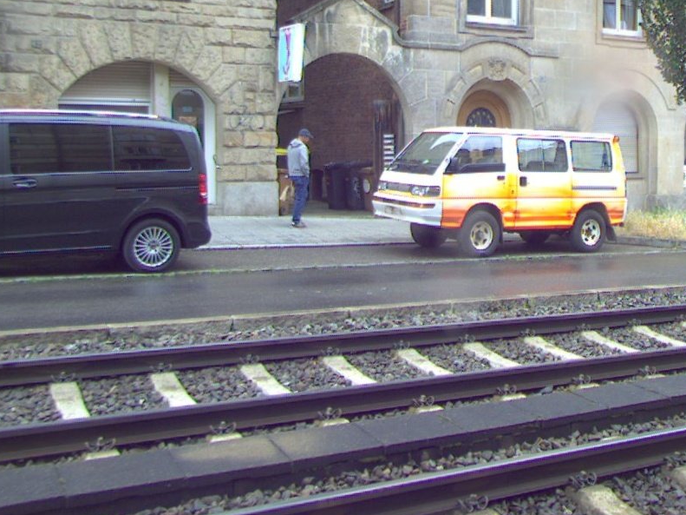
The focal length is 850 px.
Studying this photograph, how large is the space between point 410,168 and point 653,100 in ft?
33.8

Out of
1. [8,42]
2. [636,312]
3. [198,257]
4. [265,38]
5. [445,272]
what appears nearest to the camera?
[636,312]

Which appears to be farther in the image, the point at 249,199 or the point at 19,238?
the point at 249,199

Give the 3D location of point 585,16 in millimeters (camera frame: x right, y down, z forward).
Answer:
(5705, -5426, 19194)

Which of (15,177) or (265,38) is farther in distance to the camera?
(265,38)

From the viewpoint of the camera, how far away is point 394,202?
13.0 metres

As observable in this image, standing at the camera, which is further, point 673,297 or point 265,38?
point 265,38

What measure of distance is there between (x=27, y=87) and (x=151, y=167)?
492 centimetres

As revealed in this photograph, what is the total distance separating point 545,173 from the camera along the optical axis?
13472mm

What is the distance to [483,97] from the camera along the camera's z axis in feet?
62.1

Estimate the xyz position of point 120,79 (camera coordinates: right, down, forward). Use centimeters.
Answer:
(-394, -307, 1559)

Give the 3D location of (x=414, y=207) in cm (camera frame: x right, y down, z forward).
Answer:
(108, -70, 1258)

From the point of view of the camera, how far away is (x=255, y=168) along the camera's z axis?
1632 cm

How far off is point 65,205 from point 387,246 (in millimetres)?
4862

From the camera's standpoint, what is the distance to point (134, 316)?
1091 centimetres

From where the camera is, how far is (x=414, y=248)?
1301cm

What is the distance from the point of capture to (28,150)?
1022cm

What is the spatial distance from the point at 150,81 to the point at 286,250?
5042 mm

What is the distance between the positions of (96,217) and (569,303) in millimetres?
5661

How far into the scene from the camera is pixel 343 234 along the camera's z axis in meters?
14.2

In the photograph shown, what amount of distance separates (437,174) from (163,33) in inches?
233

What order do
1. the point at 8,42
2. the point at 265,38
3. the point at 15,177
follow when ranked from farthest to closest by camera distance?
1. the point at 265,38
2. the point at 8,42
3. the point at 15,177

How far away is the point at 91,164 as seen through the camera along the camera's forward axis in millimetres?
10379
